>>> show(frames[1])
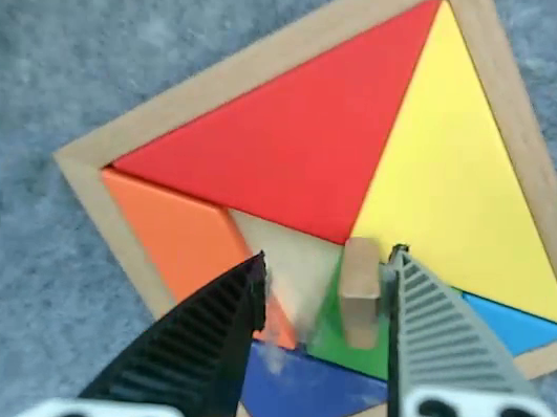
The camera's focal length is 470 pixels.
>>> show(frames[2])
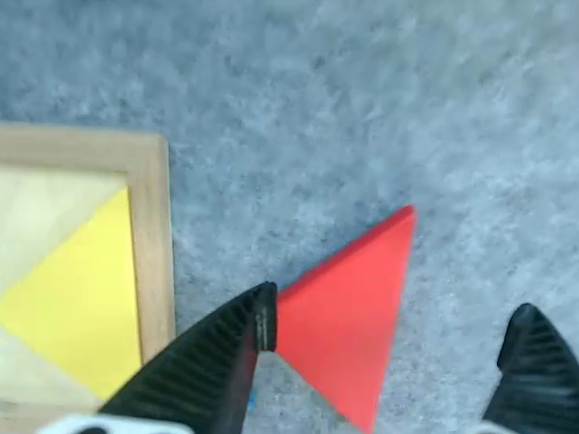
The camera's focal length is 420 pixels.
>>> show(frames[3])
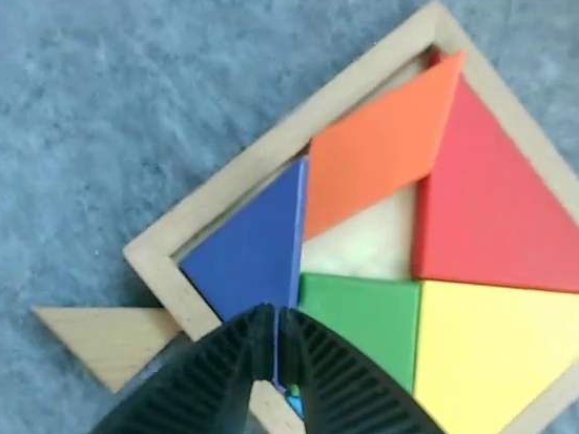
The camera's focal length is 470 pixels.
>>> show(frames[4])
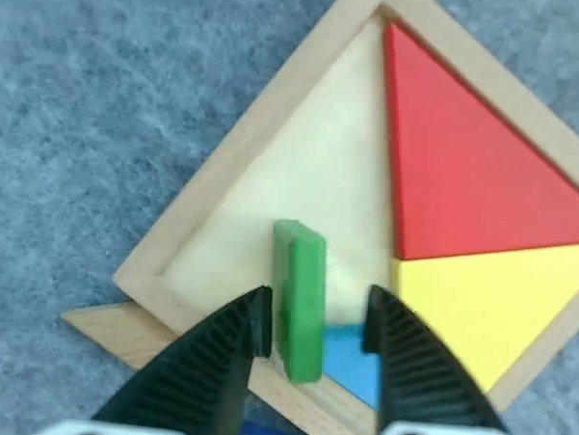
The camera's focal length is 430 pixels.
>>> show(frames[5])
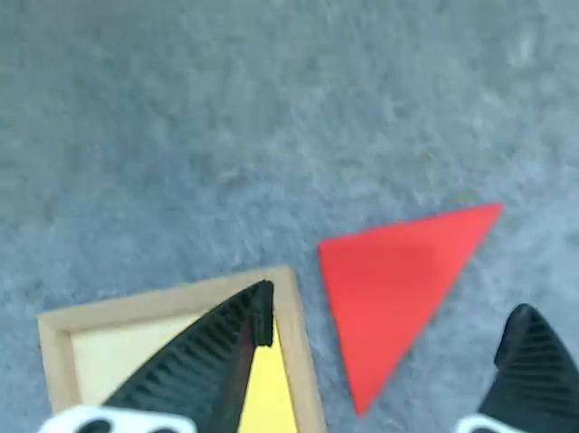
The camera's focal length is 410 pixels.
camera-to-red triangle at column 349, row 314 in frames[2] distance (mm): 142
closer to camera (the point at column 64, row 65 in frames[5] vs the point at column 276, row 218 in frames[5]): point at column 276, row 218 in frames[5]
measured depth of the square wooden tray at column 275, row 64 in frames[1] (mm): 123
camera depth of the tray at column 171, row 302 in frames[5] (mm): 177
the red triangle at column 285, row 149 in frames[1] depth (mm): 128
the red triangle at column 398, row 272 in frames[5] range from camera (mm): 160
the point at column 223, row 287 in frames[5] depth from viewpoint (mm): 173
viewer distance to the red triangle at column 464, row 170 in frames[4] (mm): 128
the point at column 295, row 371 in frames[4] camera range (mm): 114
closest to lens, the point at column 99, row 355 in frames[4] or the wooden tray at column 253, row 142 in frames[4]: wooden tray at column 253, row 142 in frames[4]
